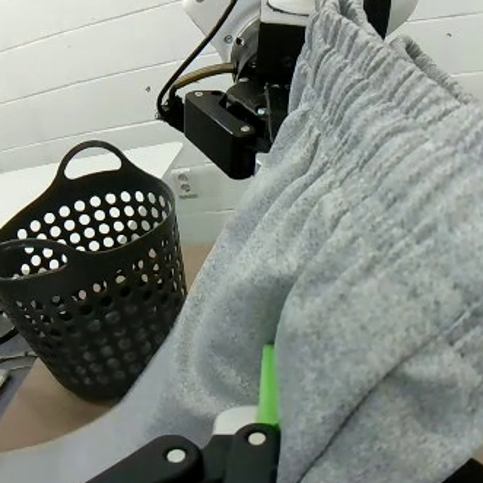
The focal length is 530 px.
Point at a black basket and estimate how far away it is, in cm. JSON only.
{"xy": [82, 267], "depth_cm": 49.7}
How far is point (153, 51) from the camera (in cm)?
166.1
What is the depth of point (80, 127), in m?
1.835
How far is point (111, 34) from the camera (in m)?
1.665
